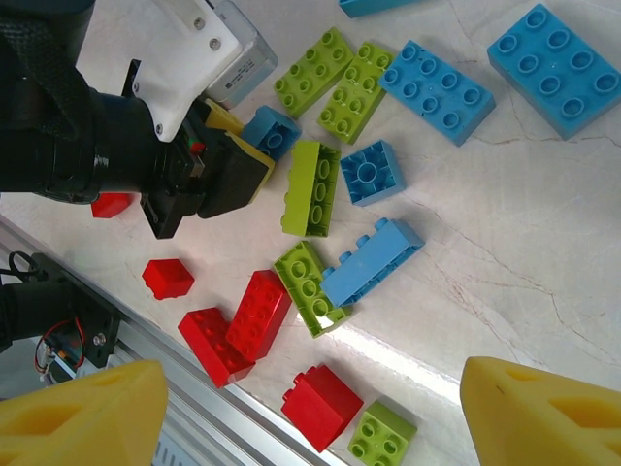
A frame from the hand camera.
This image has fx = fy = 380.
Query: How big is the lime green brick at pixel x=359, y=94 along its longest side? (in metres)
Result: around 0.063 m
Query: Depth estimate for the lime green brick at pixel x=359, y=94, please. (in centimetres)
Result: around 25.9 cm
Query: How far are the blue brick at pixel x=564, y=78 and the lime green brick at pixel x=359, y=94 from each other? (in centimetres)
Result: around 11.8 cm
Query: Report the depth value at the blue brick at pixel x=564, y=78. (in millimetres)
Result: around 190 mm
